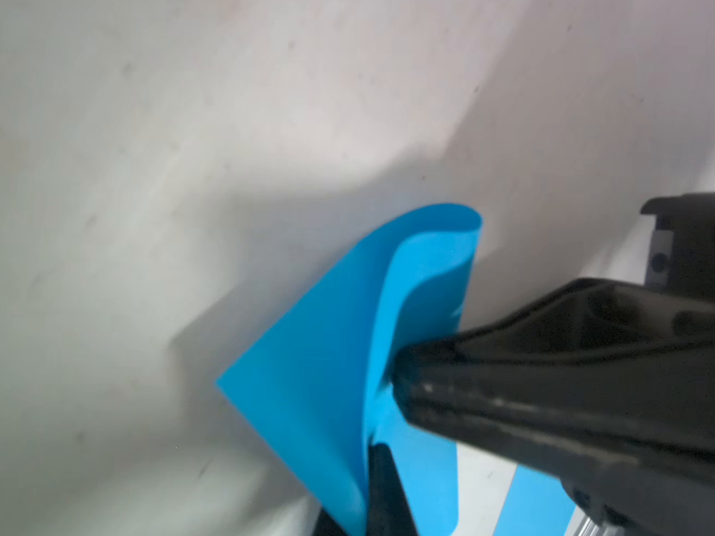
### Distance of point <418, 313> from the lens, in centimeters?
I'd say 9.0 centimeters.

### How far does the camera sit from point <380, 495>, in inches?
Looks like 3.0 inches.

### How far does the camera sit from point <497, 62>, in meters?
Its depth is about 0.076 meters.

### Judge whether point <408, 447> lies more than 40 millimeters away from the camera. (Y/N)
Y

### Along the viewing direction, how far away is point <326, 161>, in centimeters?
6.2 centimeters.

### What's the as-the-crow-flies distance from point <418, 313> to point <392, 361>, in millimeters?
Around 13 millimeters.

